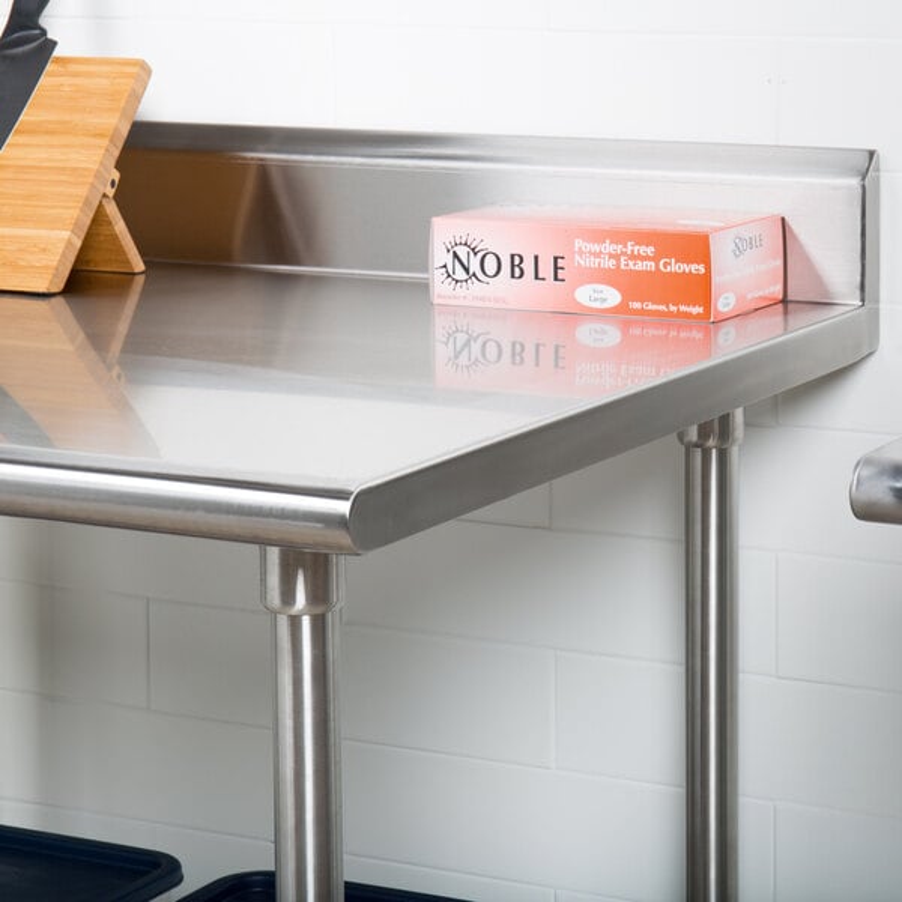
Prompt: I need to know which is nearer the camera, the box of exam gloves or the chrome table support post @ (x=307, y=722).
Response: the chrome table support post

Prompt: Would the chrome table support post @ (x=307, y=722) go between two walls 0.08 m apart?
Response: yes

